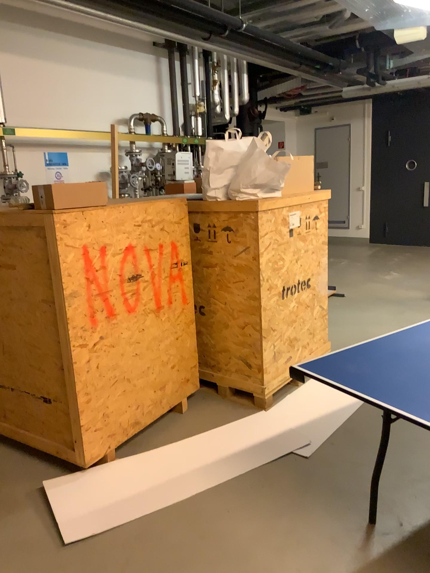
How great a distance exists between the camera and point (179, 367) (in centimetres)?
313

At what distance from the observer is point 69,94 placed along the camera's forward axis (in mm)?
4211

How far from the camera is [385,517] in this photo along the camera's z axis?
6.96ft

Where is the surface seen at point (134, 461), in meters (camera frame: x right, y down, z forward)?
(-0.43, 0.99, 2.59)

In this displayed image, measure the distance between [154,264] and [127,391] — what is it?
29.5 inches

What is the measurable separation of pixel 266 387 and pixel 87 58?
333 cm

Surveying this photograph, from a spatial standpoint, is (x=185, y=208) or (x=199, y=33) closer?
(x=185, y=208)

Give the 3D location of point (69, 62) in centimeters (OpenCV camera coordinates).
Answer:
(-127, -191, 418)

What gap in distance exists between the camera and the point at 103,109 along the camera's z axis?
453 cm

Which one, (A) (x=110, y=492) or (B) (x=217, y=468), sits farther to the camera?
(B) (x=217, y=468)

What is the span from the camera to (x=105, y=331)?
251 cm

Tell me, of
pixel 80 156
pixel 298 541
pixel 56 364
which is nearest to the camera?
pixel 298 541

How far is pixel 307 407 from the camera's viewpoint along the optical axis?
312 cm

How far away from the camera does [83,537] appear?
6.86ft

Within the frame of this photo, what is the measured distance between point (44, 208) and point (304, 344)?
2118mm

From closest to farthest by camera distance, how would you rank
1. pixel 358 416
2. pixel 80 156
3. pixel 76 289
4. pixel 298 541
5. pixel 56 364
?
1. pixel 298 541
2. pixel 76 289
3. pixel 56 364
4. pixel 358 416
5. pixel 80 156

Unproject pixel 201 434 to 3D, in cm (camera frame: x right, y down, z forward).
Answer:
(-8, 93, 287)

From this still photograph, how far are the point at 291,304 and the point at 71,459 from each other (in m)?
1.70

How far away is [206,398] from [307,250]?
1.28 meters

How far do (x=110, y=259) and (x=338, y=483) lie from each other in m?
1.62

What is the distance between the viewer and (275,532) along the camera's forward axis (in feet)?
6.79

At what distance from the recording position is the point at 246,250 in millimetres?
2992

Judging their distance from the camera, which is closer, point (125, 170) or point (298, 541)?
point (298, 541)
